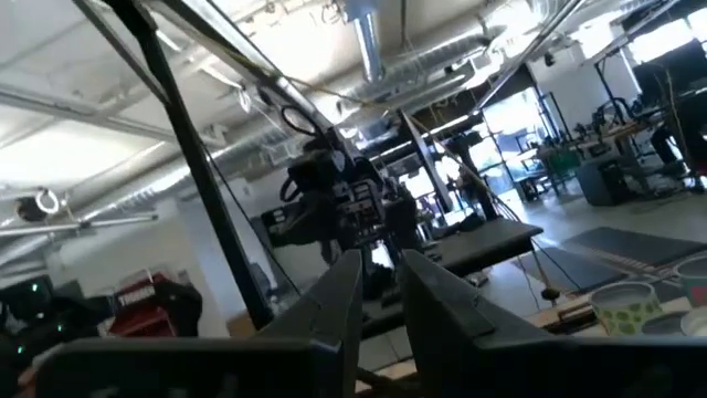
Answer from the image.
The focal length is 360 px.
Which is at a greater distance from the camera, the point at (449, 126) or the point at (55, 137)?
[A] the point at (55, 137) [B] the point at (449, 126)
B

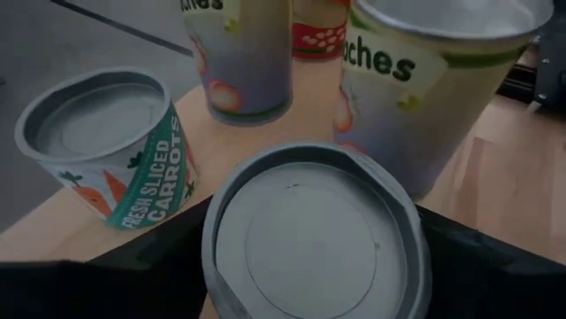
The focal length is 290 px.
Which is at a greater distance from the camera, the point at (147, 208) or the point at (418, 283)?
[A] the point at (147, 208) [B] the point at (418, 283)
A

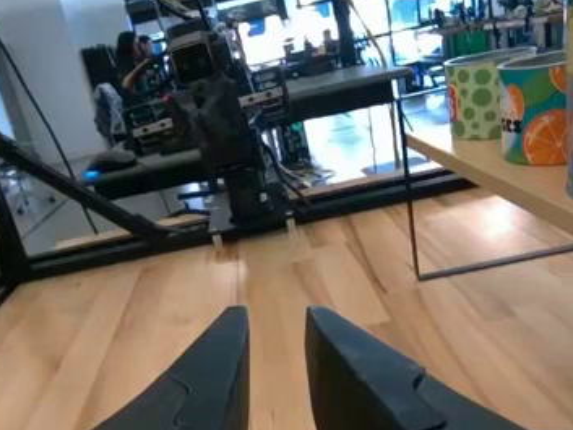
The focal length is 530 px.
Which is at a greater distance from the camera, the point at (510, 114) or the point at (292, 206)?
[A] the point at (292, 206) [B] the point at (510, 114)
A

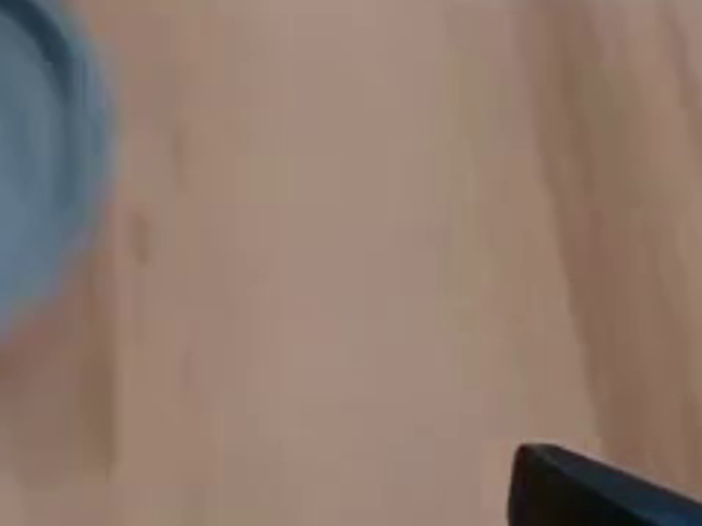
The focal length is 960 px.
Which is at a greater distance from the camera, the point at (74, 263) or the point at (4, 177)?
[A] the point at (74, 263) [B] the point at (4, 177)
A

